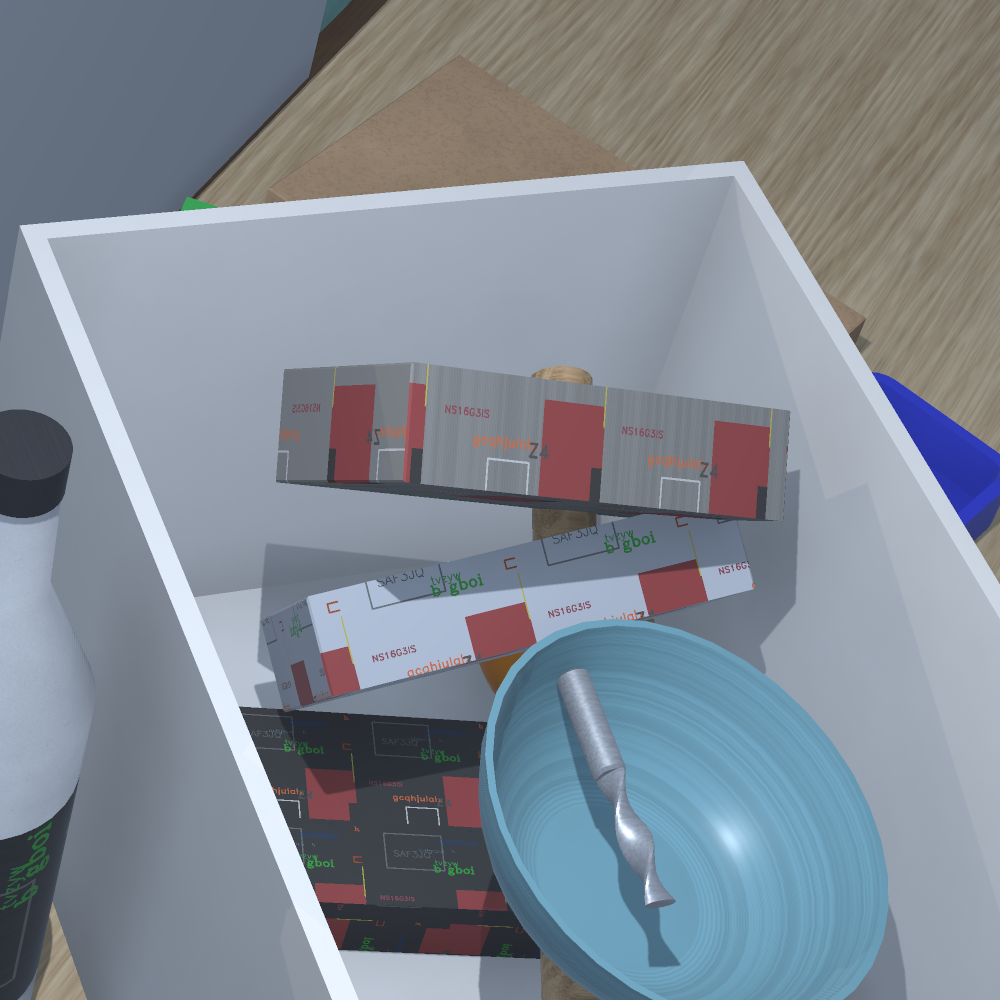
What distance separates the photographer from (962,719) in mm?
1196

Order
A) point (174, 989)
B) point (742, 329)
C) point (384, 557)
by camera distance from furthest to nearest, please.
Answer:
point (384, 557), point (742, 329), point (174, 989)

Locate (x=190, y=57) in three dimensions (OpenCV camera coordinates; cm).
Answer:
(-23.0, -32.9, 243.6)

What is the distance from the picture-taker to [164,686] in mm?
1100

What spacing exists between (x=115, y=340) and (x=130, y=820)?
19.5cm

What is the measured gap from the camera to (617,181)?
1.28 metres

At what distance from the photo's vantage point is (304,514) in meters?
1.36

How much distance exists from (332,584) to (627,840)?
284mm

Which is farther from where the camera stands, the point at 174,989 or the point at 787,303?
the point at 787,303

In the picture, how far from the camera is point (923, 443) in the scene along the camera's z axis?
1534 mm

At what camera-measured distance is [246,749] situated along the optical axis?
3.433ft

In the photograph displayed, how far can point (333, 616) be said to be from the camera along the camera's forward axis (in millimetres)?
1208

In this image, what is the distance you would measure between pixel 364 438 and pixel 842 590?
22.0cm

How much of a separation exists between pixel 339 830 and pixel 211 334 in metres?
0.20

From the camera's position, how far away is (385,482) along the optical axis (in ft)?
3.74

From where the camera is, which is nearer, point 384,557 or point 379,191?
point 384,557

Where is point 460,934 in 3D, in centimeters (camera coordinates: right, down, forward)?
(-1.5, 16.8, 127.0)
